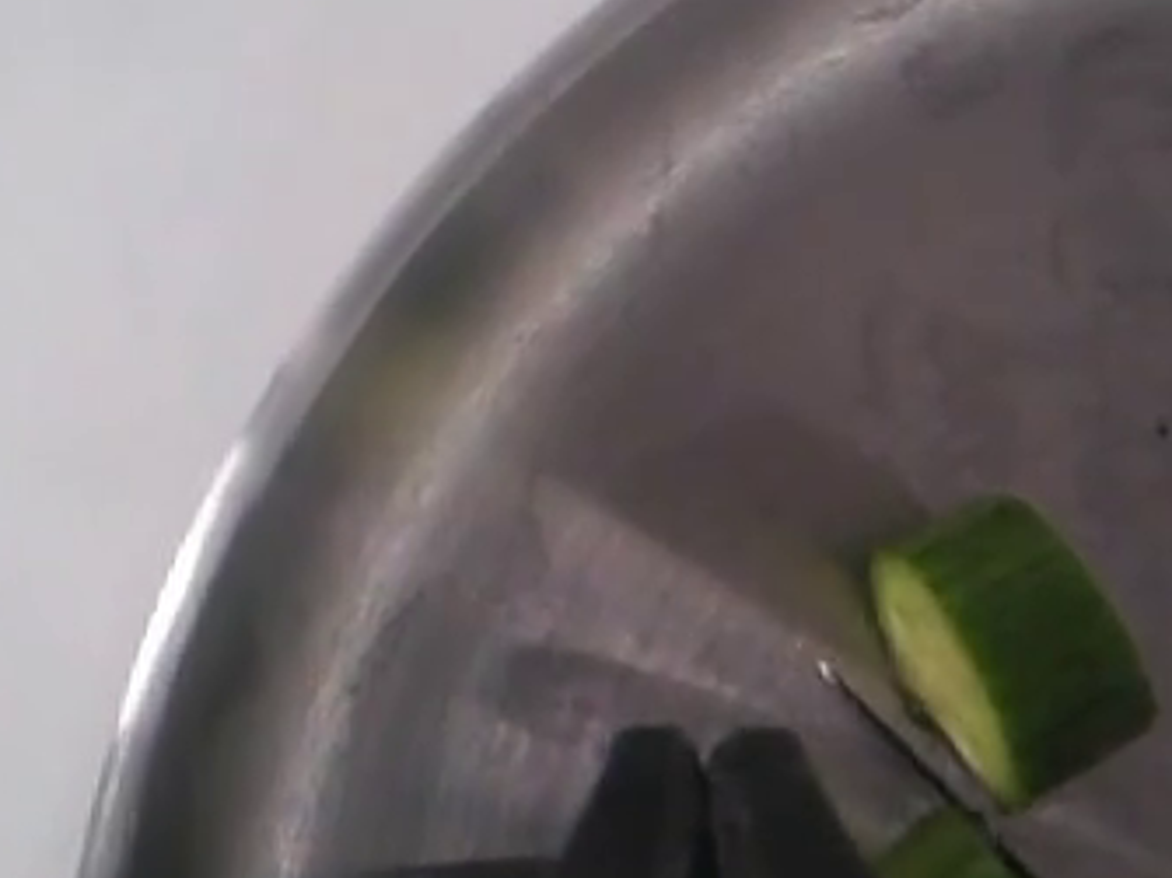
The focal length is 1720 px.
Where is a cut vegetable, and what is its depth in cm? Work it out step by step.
Pixel: (1012, 648)
Edges: (933, 526), (1084, 767)
Apparent size = √((1084 - 933)² + (767 - 526)²) = 284 px
True size ≈ 2.7 cm
Depth = focal length · true size / apparent size = 1720 · 2.7 / 284 = 16.4 cm
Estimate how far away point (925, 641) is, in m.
0.168
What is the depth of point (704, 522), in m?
0.178
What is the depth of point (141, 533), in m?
0.168
